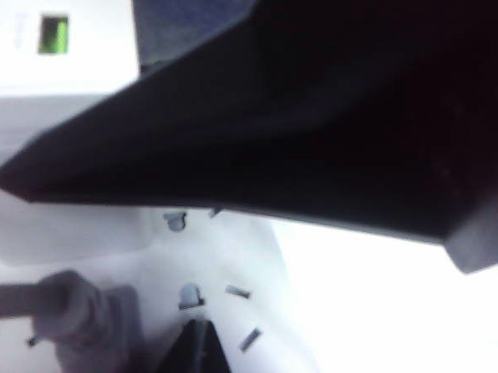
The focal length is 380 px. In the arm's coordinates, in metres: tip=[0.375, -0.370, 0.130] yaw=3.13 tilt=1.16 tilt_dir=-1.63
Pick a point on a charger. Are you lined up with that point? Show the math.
Charger: pixel (47, 73)
Where the gripper would land if it went straight down: (200, 325)
Offset right in the picture: about -0.025 m
Offset up in the picture: about 0.017 m
Picture right, in the arm's axes = (cos(yaw), sin(yaw)) = (cos(3.13), sin(3.13)) = (-1.000, 0.012)
Picture up, in the arm's axes = (-sin(yaw), cos(yaw)) = (-0.012, -1.000)
Move = offset right * picture right + offset up * picture up = -0.025 * (-1.000, 0.012) + 0.017 * (-0.012, -1.000) = (0.025, -0.017) m
Target = tip + move = (0.375, -0.370) + (0.025, -0.017) = (0.400, -0.387) m
Length of the move = sqrt(0.025^2 + (-0.017)^2) = 0.030 m
Lined up (within 0.02 m)? 0.030 >= 0.02, so no
